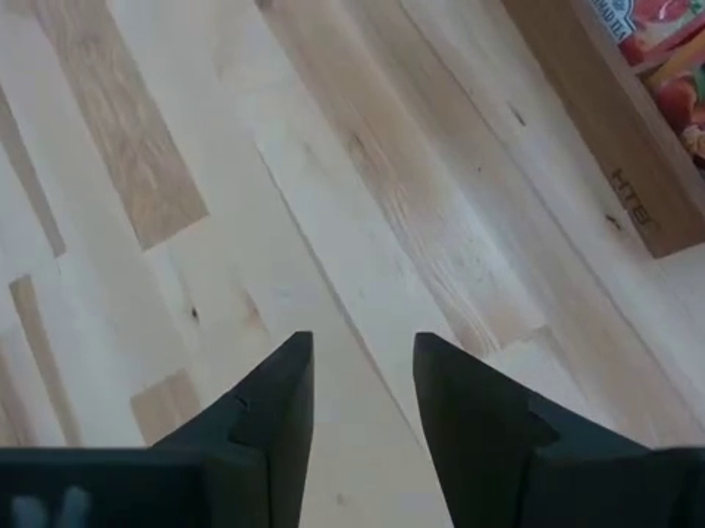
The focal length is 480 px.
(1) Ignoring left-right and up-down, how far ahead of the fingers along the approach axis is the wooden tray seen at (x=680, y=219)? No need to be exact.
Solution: The wooden tray seen at (x=680, y=219) is 0.11 meters ahead.
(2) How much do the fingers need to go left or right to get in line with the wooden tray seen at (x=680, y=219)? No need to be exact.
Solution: 0.15 meters right, more or less.
